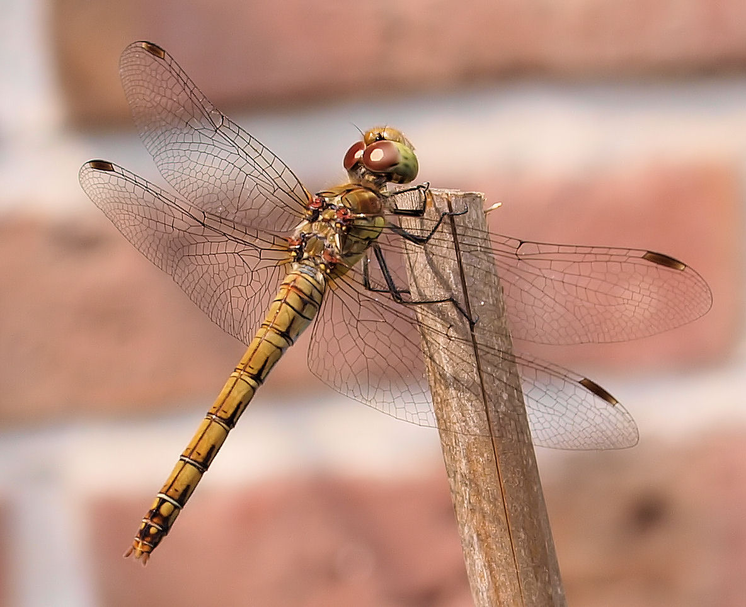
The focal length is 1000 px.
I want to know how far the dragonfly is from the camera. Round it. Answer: 8 cm
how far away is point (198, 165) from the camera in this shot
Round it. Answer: 9 cm
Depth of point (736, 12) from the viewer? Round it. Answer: 9 cm
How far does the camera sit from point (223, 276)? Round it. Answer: 8 cm
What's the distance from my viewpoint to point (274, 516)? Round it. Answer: 10 cm
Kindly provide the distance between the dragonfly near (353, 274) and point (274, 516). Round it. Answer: 3 cm
